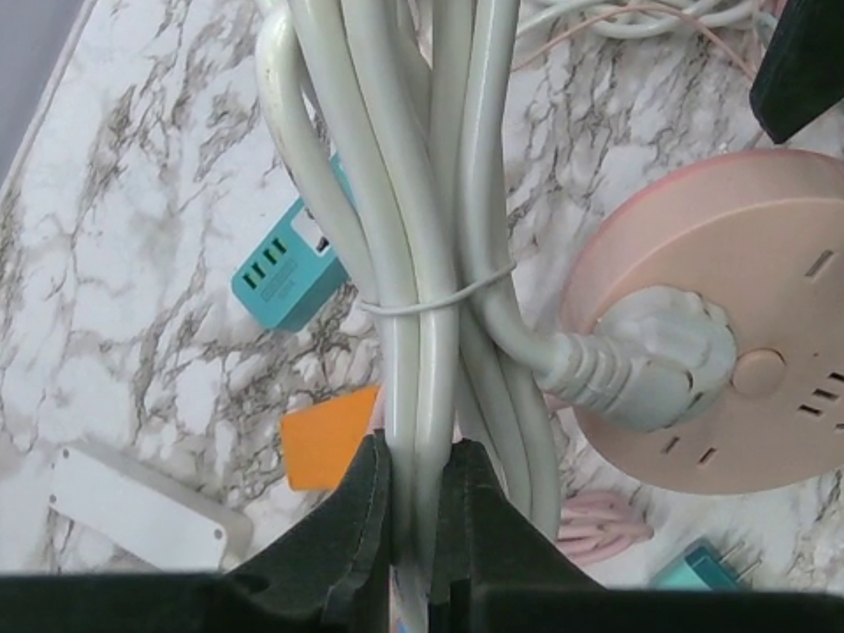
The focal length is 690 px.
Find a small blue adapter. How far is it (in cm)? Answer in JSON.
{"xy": [287, 280], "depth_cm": 44.9}
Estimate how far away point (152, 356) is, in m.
0.520
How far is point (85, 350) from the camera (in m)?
0.541
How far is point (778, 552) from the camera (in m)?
0.382
